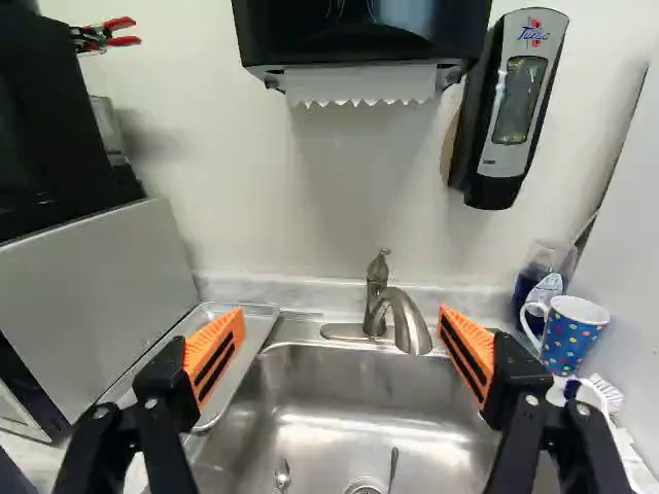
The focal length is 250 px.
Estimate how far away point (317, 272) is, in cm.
66.9
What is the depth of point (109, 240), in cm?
43.1
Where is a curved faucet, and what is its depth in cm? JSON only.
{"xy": [408, 325], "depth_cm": 34.4}
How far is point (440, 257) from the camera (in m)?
0.613
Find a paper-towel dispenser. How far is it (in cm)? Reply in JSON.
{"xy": [360, 30], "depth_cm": 27.3}
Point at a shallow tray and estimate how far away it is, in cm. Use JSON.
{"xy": [252, 348], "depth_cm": 56.2}
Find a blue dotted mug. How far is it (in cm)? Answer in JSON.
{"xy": [573, 336], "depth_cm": 43.7}
